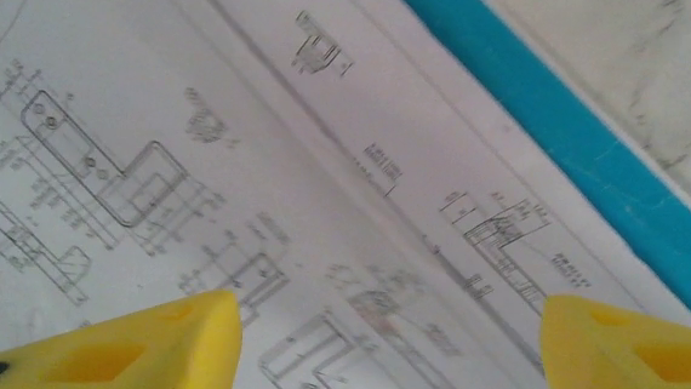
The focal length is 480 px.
In the pointing direction, the distance still to close between the jaws and the blue strip @ (509, 56) is 7 centimeters.
Compared with the jaws, the files @ (243, 80) is off to the left.
In the gripper's frame, the blue strip @ (509, 56) sits relative to its pointing line, up or down, at 3 centimeters up.
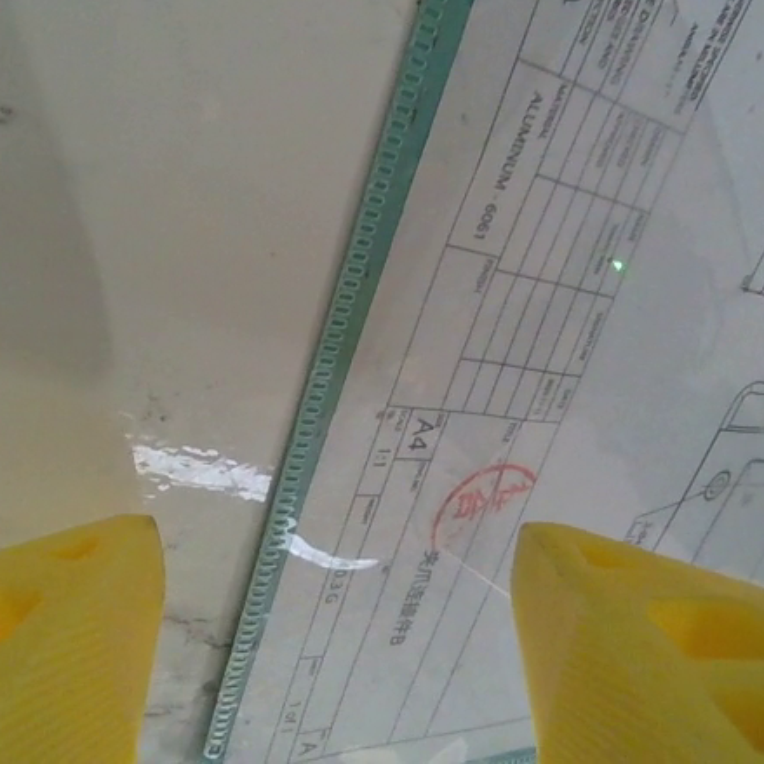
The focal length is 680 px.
In the pointing direction, the distance still to close between the jaws and the sheet @ (562, 312) is 4 centimeters.
Compared with the jaws, the sheet @ (562, 312) is off to the right.
In the gripper's frame, the sheet @ (562, 312) sits relative to its pointing line, up or down, at 2 centimeters up.
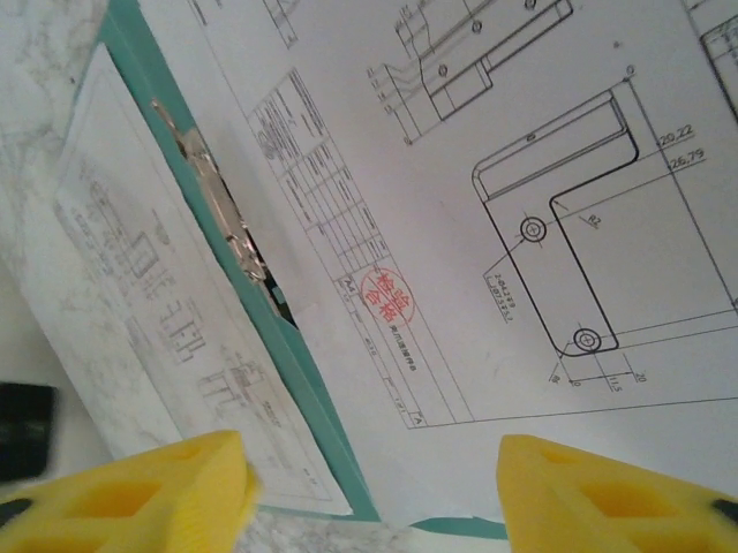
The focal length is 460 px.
In the pointing direction, the distance still to close between the jaws and the metal clip @ (220, 196) is 12 centimeters.
Compared with the jaws, the metal clip @ (220, 196) is off to the left.
In the gripper's frame, the metal clip @ (220, 196) sits relative to its pointing line, up or down, at 2 centimeters up.
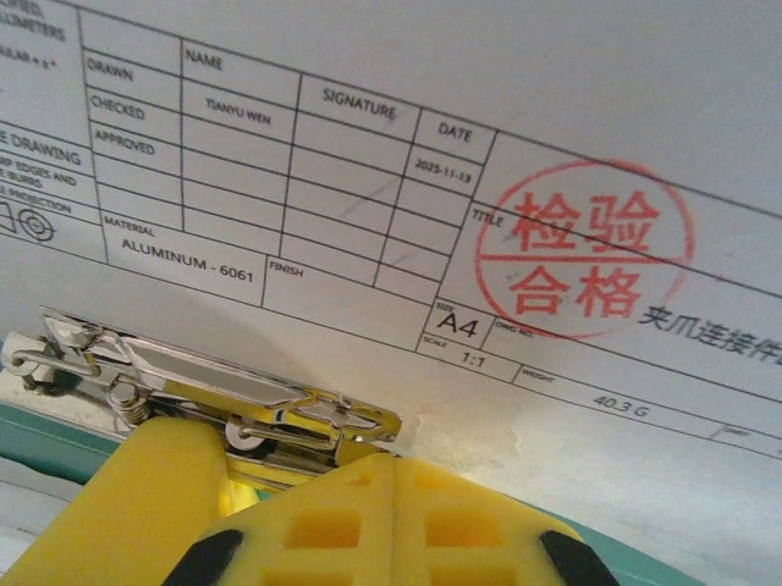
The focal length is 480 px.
Compared with the jaws, the clip @ (208, 379) is off to the left.
In the gripper's frame, the stamped sheet @ (367, 147) sits relative to its pointing line, up or down, at 6 centimeters up.
